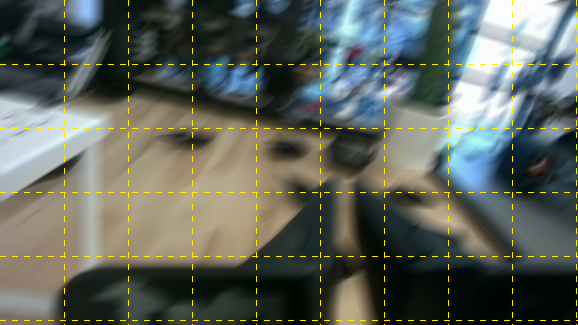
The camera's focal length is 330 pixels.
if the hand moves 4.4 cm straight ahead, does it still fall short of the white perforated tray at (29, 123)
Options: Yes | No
Yes
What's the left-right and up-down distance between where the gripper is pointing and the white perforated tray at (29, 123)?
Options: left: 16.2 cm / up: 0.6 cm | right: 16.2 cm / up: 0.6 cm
left: 16.2 cm / up: 0.6 cm
